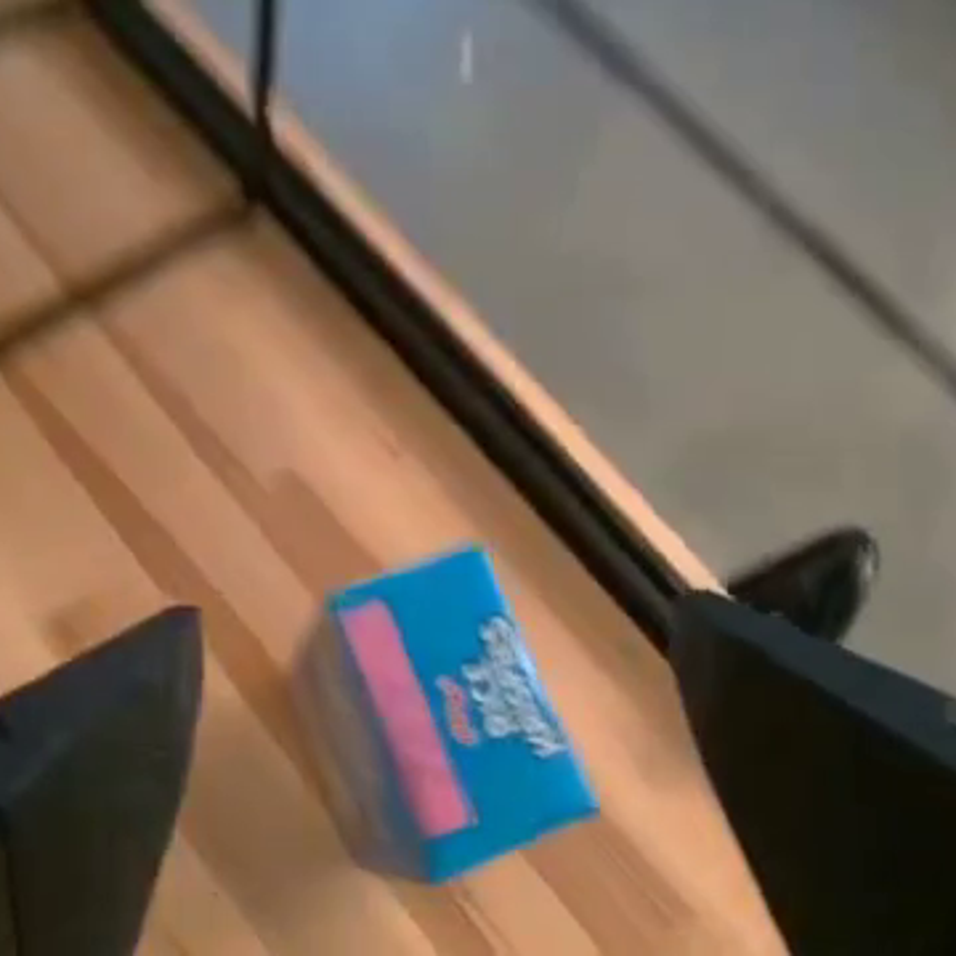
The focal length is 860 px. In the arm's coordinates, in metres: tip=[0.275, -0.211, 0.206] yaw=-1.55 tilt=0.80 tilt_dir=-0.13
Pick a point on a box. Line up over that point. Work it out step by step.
Box: at (455, 768)
Where the gripper would land: (293, 778)
Error right in the picture ~ 0.027 m
Error up in the picture ~ -0.008 m
Picture right, in the arm's axes = (cos(yaw), sin(yaw)) = (cos(-1.55), sin(-1.55)) = (0.021, -1.000)
Picture up, in the arm's axes = (-sin(yaw), cos(yaw)) = (1.000, 0.021)
Move = error right * picture right + error up * picture up = 0.027 * (0.021, -1.000) + (-0.008) * (1.000, 0.021) = (-0.007, -0.027) m
New position = tip + move = (0.275, -0.211) + (-0.007, -0.027) = (0.268, -0.238) m
Length of the move = sqrt((-0.007)**2 + (-0.027)**2) = 0.028 m
Lined up before moving (within 0.02 m)? 0.028 >= 0.02, so no
